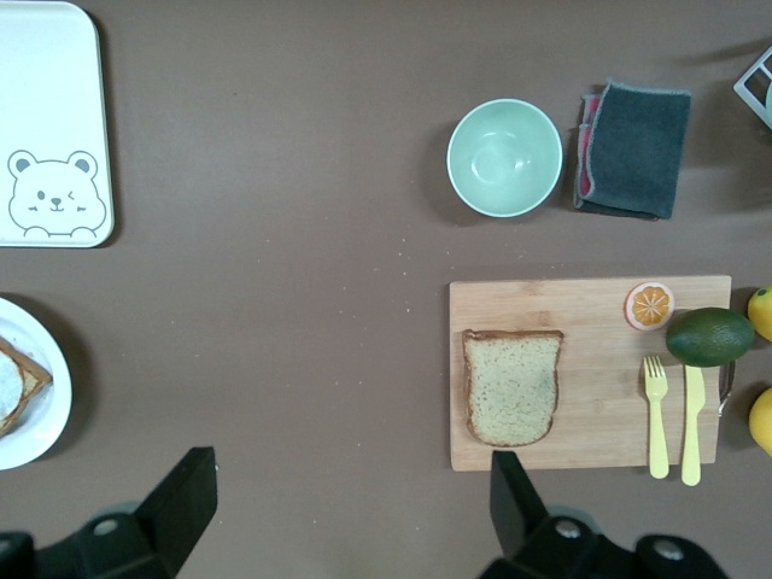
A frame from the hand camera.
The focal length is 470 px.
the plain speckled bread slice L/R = right
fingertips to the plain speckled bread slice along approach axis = 0.379 m
